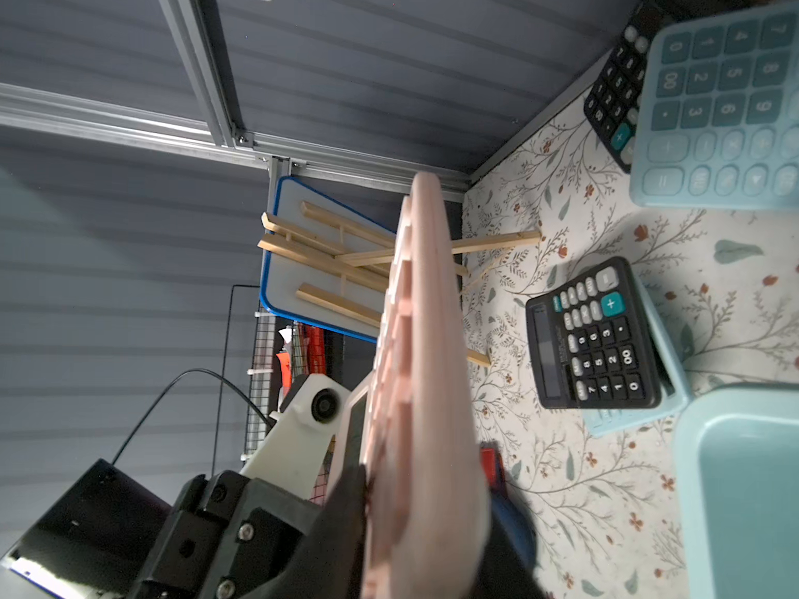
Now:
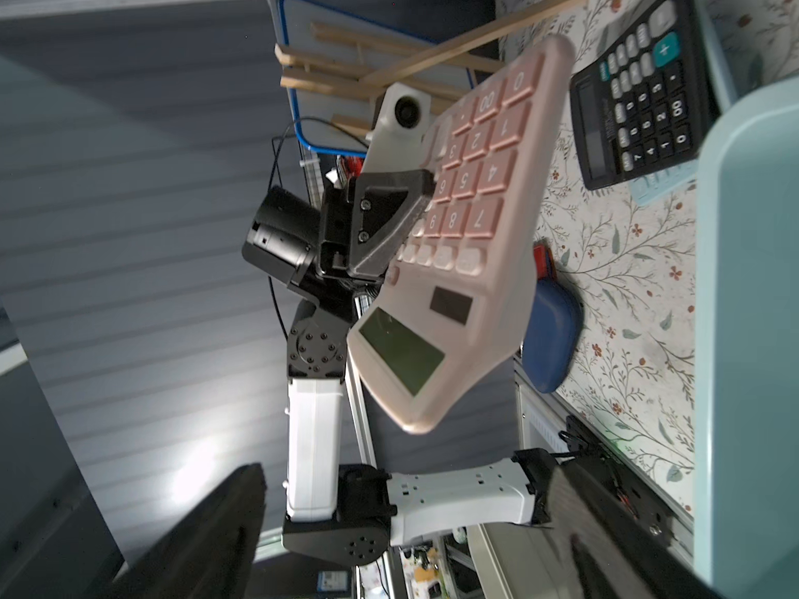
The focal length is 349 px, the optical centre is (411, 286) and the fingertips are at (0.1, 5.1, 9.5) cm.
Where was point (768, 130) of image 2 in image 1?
[743, 429]
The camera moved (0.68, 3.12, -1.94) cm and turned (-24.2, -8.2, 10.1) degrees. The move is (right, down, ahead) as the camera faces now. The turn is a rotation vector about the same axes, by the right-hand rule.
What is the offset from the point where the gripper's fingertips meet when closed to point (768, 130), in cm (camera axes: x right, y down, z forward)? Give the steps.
Same point in image 1: (743, 429)
Lens distortion: small, but non-square pixels can throw off triangulation
Estimated depth ≈ 14.6 cm
Right of the camera ≈ 15.1 cm
Down from the camera ≈ -6.1 cm
Offset = (right, down, depth) - fingertips = (15.1, -6.1, 14.6) - (0.1, 5.1, 9.5) = (15.0, -11.2, 5.1) cm
Is that point where the fingertips would close? no
